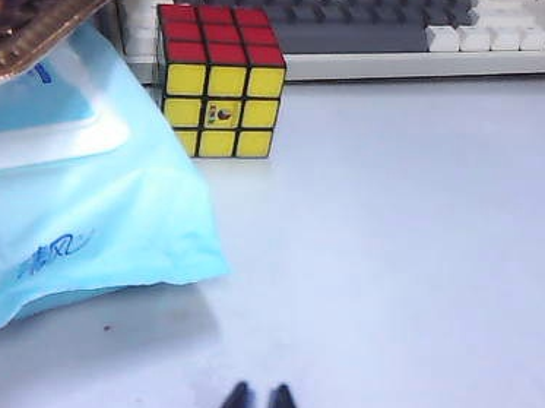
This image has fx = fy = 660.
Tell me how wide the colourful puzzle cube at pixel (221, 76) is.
Approximately 0.055 m
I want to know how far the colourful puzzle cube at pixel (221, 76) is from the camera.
Approximately 0.300 m
